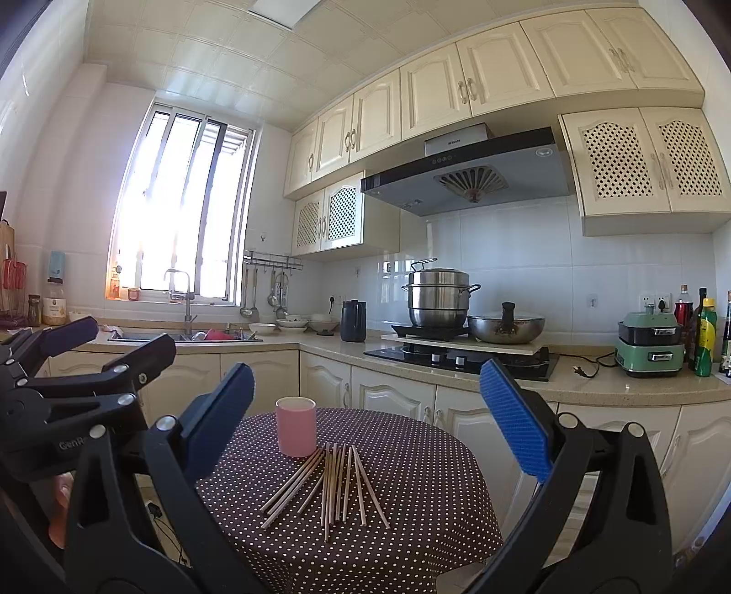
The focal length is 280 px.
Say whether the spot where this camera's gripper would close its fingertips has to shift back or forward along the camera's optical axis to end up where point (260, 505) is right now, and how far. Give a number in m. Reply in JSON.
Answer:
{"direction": "forward", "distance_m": 0.189}

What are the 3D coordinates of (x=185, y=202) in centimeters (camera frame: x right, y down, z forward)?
(-127.1, -55.6, 160.9)

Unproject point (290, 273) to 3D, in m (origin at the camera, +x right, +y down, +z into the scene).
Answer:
(-0.585, -0.069, 2.097)

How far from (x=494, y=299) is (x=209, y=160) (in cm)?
211.7

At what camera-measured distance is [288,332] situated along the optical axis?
1853 millimetres

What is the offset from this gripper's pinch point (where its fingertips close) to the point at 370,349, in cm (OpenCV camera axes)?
(1.2, 29.4, 122.1)

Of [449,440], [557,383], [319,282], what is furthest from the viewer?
[319,282]

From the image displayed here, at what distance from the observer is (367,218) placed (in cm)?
159.6

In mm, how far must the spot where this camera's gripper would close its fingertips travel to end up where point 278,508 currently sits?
408

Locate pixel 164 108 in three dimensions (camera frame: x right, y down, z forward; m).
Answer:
(-1.503, -1.285, 1.371)

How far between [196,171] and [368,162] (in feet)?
4.14

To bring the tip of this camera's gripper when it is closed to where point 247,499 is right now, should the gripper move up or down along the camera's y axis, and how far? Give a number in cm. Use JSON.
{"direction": "down", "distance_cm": 31.5}

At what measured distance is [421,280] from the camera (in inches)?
47.38

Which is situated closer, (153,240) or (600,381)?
(600,381)

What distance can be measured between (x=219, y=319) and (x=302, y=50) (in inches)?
70.81

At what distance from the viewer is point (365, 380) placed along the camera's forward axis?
1108 millimetres

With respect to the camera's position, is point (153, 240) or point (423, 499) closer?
point (423, 499)

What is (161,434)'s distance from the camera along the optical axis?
65 millimetres

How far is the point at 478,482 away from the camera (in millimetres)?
401

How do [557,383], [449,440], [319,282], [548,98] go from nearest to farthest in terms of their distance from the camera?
[449,440] → [557,383] → [548,98] → [319,282]

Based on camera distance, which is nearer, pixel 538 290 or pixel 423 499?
pixel 423 499

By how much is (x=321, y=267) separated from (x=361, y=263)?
41.1 centimetres

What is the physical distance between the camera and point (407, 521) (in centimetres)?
31.4

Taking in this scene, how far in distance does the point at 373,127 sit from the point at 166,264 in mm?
1556

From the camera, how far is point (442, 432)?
0.63m

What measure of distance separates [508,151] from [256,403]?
1.57 m

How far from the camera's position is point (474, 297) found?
141.3 cm
